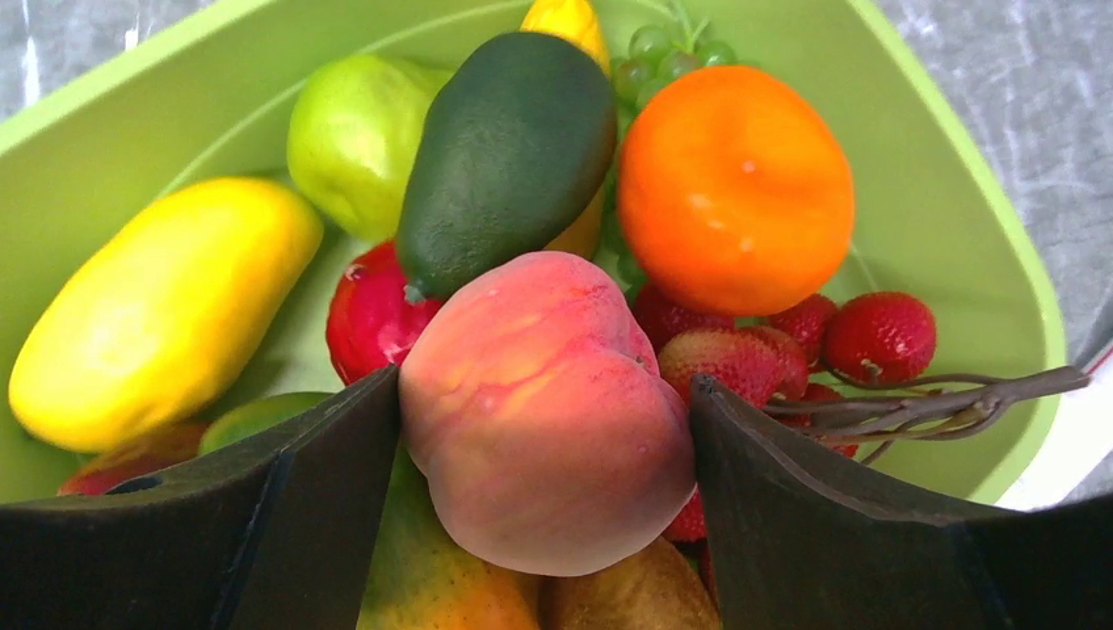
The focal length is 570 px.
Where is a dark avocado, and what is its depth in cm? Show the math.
Location: (505, 151)
Edge pixels: (417, 149), (592, 196)
Apparent size = √((592 - 417)² + (196 - 149)²) = 181 px
Real size ≈ 5.4 cm
Distance = focal length × real size / apparent size = 570 × 5.4 / 181 = 17.0 cm
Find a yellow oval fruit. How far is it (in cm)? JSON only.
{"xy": [158, 309], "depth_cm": 18.9}
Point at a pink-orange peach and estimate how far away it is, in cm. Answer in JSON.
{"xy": [545, 414], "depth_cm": 11.7}
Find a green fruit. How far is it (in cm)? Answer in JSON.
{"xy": [344, 131], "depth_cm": 19.6}
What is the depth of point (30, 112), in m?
0.168
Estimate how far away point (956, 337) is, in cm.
23.9
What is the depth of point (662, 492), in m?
0.125
